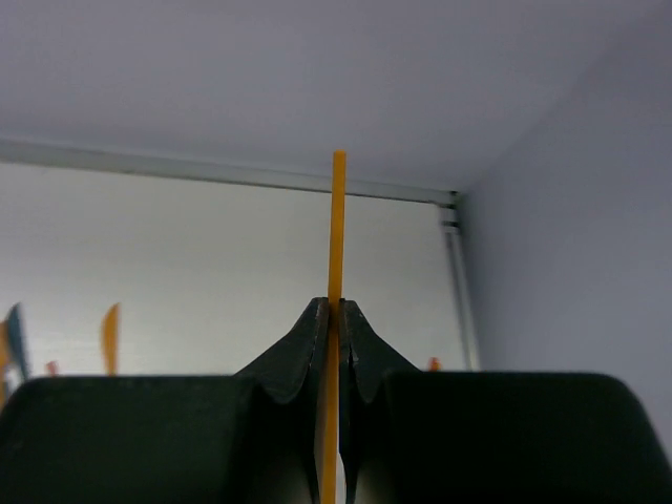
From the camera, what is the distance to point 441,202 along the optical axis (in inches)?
23.93

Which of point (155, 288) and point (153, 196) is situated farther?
point (153, 196)

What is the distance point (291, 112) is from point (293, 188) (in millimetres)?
112

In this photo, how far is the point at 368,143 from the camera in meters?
0.508

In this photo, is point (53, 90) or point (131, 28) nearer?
point (131, 28)

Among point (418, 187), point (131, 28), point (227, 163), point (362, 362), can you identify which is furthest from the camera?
point (418, 187)

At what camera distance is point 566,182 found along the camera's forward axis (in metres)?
0.441

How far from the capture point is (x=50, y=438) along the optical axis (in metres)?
0.032

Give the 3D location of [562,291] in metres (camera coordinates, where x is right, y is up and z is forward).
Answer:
(0.244, -0.044, 0.436)

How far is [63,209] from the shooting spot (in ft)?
1.464

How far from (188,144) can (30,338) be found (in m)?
0.263

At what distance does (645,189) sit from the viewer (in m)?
0.357

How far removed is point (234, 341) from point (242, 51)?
28.8 cm

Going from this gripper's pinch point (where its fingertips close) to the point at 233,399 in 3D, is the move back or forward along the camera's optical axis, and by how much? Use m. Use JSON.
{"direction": "back", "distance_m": 0.116}

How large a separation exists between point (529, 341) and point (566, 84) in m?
0.285

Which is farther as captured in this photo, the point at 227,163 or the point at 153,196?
the point at 227,163

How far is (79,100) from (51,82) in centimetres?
2.8

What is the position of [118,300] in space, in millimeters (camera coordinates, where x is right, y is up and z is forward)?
(-221, -52, 425)

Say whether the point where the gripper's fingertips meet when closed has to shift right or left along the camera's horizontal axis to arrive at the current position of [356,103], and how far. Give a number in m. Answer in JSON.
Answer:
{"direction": "right", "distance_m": 0.026}

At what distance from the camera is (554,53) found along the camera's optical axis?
1.296 ft

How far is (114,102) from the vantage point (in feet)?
1.404

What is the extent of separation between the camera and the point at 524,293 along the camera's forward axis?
0.488 metres

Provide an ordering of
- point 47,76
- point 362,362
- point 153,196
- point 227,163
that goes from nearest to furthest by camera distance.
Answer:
point 362,362 < point 47,76 < point 153,196 < point 227,163

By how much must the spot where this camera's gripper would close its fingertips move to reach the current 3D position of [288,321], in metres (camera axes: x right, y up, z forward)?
(-0.050, -0.059, 0.315)

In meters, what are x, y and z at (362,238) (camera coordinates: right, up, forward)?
(0.039, 0.015, 0.534)

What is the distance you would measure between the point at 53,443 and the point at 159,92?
453 mm

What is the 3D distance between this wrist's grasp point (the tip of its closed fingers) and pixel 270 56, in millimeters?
316
